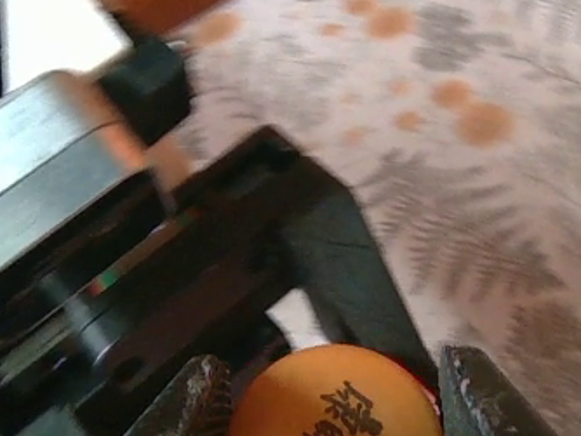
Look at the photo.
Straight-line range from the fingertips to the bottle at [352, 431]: 0.027 m.
